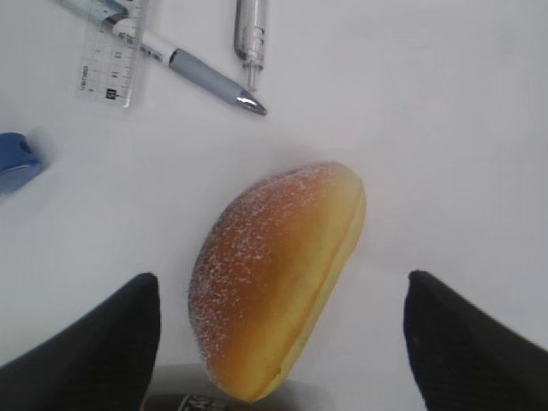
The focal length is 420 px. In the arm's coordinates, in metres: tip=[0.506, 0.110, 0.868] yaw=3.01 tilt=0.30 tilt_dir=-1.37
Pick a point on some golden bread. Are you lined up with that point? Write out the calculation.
Golden bread: at (275, 273)
Going straight down, the gripper lands at: (292, 260)
Gap right in the picture ≈ -0.006 m
Gap up in the picture ≈ -0.005 m
Picture right, in the arm's axes = (cos(yaw), sin(yaw)) = (cos(3.01), sin(3.01)) = (-0.991, 0.131)
Picture up, in the arm's axes = (-sin(yaw), cos(yaw)) = (-0.131, -0.991)
Move = gap right × picture right + gap up × picture up = -0.006 × (-0.991, 0.131) + (-0.005) × (-0.131, -0.991) = (0.007, 0.004) m
Goal = tip + move = (0.506, 0.110) + (0.007, 0.004) = (0.513, 0.114) m
Distance to move = √(0.007² + 0.004²) = 0.008 m
Lined up (within 0.02 m)? 0.008 < 0.02, so yes
